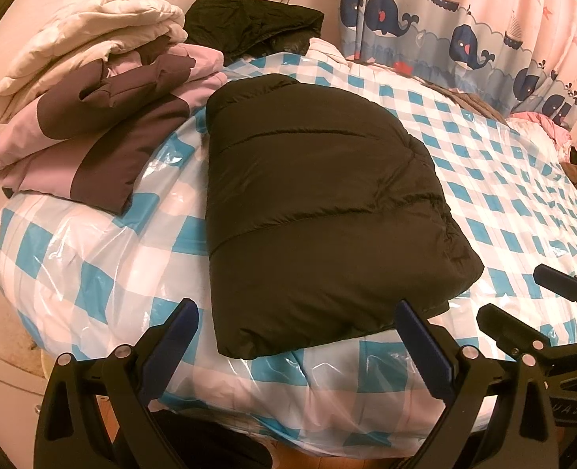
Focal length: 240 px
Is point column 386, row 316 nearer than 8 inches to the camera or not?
yes
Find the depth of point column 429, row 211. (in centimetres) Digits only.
12.9
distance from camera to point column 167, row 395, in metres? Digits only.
0.120
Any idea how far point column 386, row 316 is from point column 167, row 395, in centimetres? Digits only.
14.5
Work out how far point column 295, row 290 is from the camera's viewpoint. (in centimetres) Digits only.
10.5
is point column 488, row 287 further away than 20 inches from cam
no
